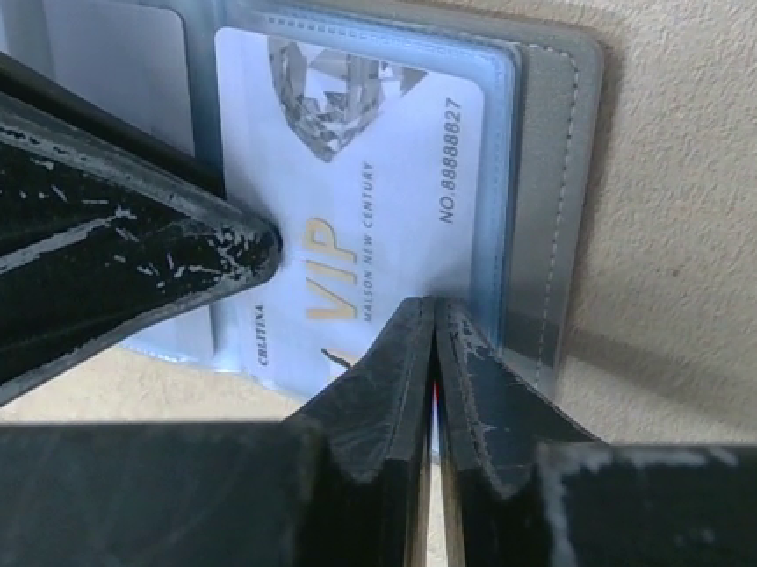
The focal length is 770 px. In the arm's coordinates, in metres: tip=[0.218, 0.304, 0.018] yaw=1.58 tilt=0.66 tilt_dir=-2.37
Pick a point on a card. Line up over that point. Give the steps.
Card: pixel (352, 130)
Where the gripper would land: (462, 300)
Offset right in the image ≈ -0.018 m
Offset up in the image ≈ 0.036 m
Image right, in the arm's axes = (cos(yaw), sin(yaw)) = (cos(1.58), sin(1.58)) = (-0.009, 1.000)
Image up, in the arm's axes = (-sin(yaw), cos(yaw)) = (-1.000, -0.009)
Move = offset right × image right + offset up × image up = -0.018 × (-0.009, 1.000) + 0.036 × (-1.000, -0.009) = (-0.036, -0.018) m
New position = tip + move = (0.218, 0.304) + (-0.036, -0.018) = (0.182, 0.286) m
Length of the move = √((-0.036)² + (-0.018)²) = 0.040 m
Lined up before moving (within 0.02 m)? 0.040 ≥ 0.02, so no
